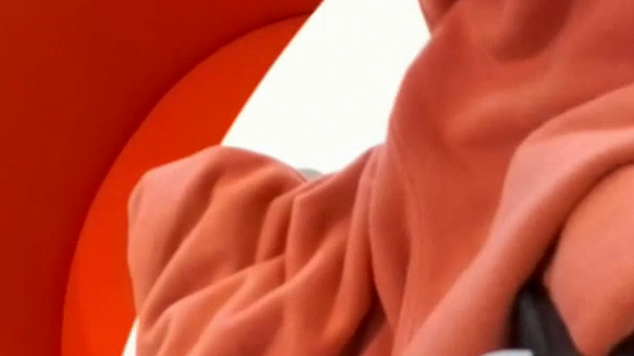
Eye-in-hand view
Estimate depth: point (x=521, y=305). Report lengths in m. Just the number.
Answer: 0.155
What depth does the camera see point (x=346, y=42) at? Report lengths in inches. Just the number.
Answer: 17.1
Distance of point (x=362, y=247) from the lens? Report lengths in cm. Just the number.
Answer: 33.2
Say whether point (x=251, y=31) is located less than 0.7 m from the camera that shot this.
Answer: no
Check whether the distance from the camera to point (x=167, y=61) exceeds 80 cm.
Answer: yes
